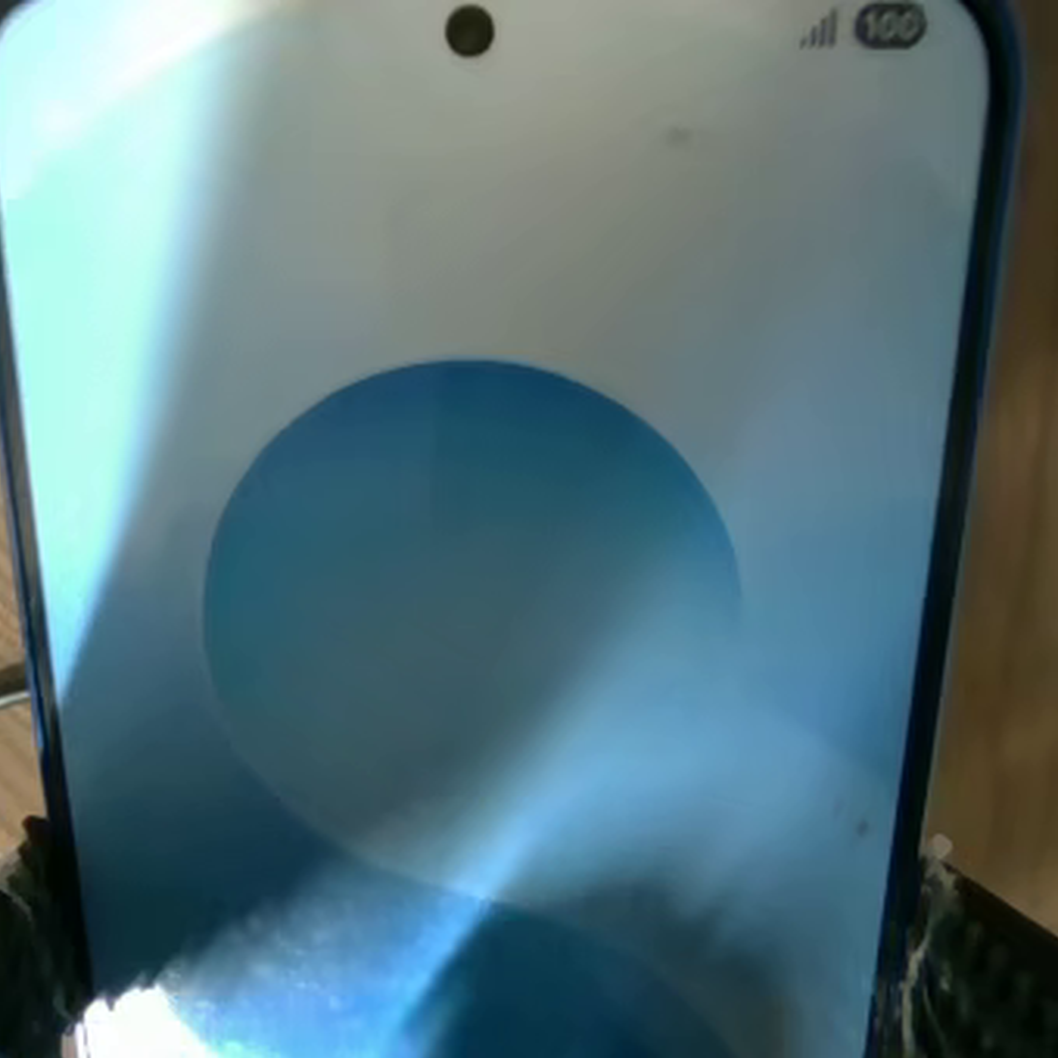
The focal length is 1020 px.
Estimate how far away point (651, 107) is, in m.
0.069
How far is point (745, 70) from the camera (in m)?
0.067
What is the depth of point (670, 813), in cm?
8.5
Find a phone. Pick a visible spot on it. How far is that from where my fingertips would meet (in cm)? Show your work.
Where the fingertips would meet: at (477, 918), depth: about 9.5 cm
Phone: at (490, 284), depth: about 7.3 cm
Ahead = object depth - fingertip depth = 7.3 - 9.5 = -2.2 cm
Right of the fingertips: about 0.1 cm
Down from the fingertips: about -5.4 cm
Total distance = sqrt(ahead^2 + right^2 + down^2) = sqrt((-2.2)^2 + 0.1^2 + (-5.4)^2) = 5.8 cm
